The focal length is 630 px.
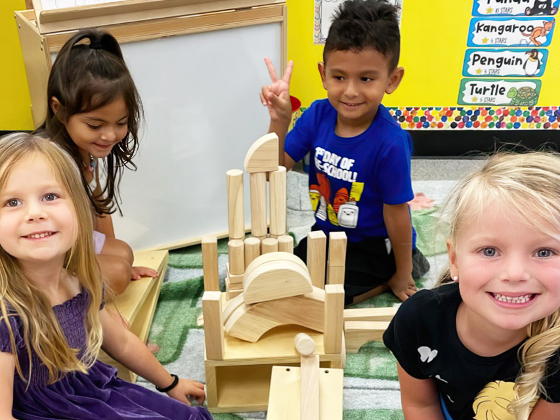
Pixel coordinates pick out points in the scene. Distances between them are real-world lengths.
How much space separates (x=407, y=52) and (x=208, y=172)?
74cm

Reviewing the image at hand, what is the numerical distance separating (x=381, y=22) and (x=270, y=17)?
1.07ft

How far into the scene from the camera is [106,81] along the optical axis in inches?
44.3

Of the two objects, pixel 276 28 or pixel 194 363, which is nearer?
pixel 194 363

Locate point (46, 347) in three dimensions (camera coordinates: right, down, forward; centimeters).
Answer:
(-31, 18, 83)

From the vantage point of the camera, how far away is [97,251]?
1331 millimetres

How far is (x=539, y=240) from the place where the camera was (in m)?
0.65

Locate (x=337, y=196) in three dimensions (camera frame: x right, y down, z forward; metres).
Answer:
(0.12, -0.03, 1.36)

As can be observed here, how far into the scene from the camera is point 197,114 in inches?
58.7

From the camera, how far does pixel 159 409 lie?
0.97 m

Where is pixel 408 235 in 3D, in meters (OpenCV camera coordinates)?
(0.27, 0.05, 1.33)

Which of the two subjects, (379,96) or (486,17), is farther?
(486,17)

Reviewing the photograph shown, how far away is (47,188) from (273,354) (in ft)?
1.47

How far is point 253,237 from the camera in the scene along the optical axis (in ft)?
3.54

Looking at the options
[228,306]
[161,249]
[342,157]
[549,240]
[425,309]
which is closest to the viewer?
[549,240]

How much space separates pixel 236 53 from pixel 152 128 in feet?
0.85

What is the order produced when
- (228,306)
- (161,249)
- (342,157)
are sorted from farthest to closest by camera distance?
(161,249) → (342,157) → (228,306)

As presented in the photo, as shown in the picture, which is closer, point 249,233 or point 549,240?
point 549,240

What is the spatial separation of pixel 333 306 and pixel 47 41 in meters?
0.80

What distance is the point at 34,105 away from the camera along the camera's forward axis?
62.4 inches

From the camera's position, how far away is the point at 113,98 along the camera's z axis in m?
1.13

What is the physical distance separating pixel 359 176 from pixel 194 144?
43 centimetres

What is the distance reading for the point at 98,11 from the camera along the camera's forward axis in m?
1.31
